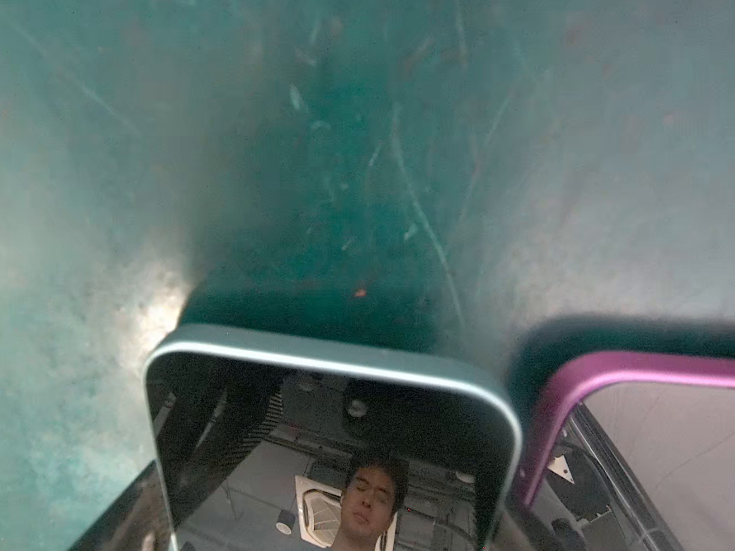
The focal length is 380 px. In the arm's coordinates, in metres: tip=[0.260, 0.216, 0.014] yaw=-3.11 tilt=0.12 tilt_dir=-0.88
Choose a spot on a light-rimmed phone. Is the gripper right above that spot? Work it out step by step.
Light-rimmed phone: pixel (332, 491)
Spot straight below the gripper: (312, 477)
Error right in the picture ≈ 0.005 m
Error up in the picture ≈ 0.015 m, after correcting for the viewing angle (in raw pixels, the point is below the landing spot)
Picture right, in the arm's axes = (cos(yaw), sin(yaw)) = (cos(-3.11), sin(-3.11)) = (-1.000, -0.032)
Picture up, in the arm's axes = (-sin(yaw), cos(yaw)) = (0.032, -1.000)
Move = error right · picture right + error up · picture up = 0.005 · (-1.000, -0.032) + 0.015 · (0.032, -1.000) = (-0.005, -0.015) m
Goal = tip + move = (0.260, 0.216) + (-0.005, -0.015) = (0.255, 0.201) m
Length of the move = √((-0.005)² + (-0.015)²) = 0.016 m
Lined up (within 0.02 m)? 0.016 < 0.02, so yes
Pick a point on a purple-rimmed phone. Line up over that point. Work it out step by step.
Purple-rimmed phone: pixel (690, 463)
Spot straight below the gripper: (312, 477)
Error right in the picture ≈ 0.082 m
Error up in the picture ≈ 0.013 m
Picture right, in the arm's axes = (cos(yaw), sin(yaw)) = (cos(-3.11), sin(-3.11)) = (-1.000, -0.032)
Picture up, in the arm's axes = (-sin(yaw), cos(yaw)) = (0.032, -1.000)
Move = error right · picture right + error up · picture up = 0.082 · (-1.000, -0.032) + 0.013 · (0.032, -1.000) = (-0.082, -0.016) m
Goal = tip + move = (0.260, 0.216) + (-0.082, -0.016) = (0.178, 0.200) m
Length of the move = √((-0.082)² + (-0.016)²) = 0.084 m
Lined up to begin with (within 0.02 m)? 0.084 ≥ 0.02, so no
